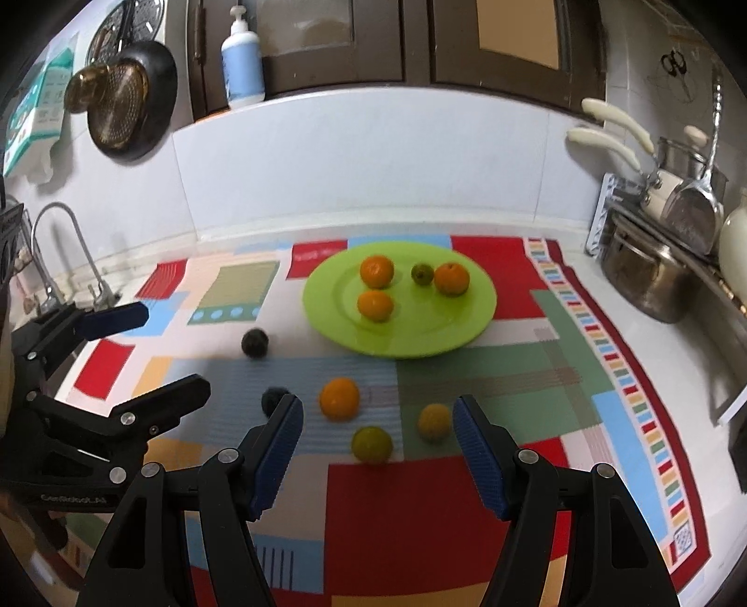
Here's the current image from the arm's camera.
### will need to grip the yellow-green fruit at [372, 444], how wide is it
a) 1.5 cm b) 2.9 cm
b

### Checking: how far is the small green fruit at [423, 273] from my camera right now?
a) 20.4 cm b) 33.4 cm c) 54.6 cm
b

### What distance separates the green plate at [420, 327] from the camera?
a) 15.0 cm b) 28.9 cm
b

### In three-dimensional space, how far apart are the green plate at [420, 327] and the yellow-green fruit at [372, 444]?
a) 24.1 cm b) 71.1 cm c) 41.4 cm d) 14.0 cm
d

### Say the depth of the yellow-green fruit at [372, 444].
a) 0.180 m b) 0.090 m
a

